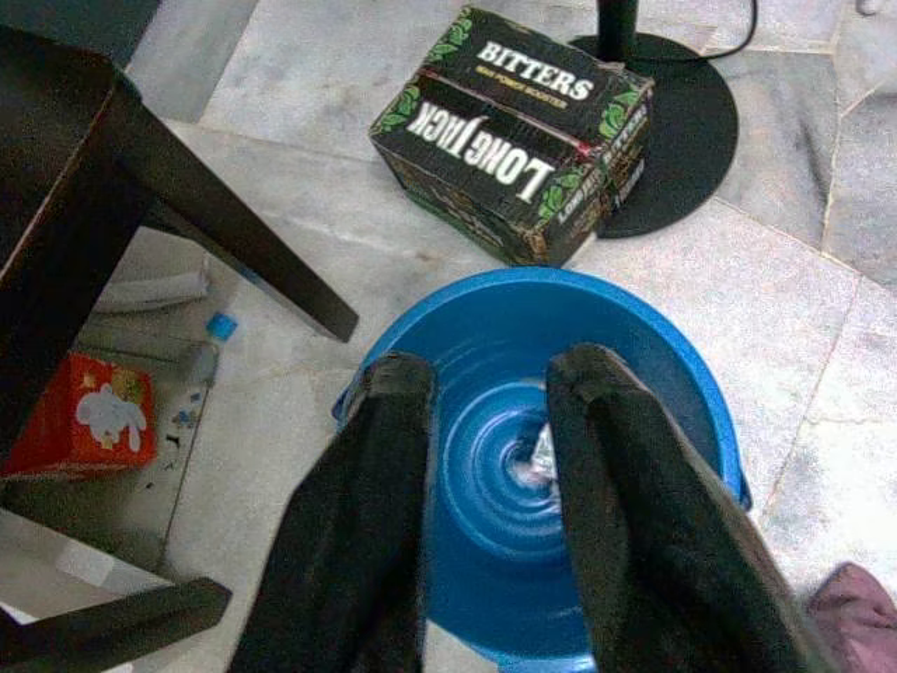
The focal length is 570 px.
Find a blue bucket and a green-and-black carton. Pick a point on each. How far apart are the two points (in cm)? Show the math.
Blue bucket: pixel (487, 553), depth: about 56.1 cm
Green-and-black carton: pixel (515, 133), depth: about 53.9 cm
Offset in the image plane: about 41.1 cm
Depth offset = 56.1 - 53.9 = 2.2 cm
Total distance = sqrt(offset in the image plane^2 + depth offset^2) = sqrt(41.1^2 + 2.2^2) = 41.2 cm
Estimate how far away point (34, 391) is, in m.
0.310
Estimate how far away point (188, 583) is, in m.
0.597
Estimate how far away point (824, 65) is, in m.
0.663
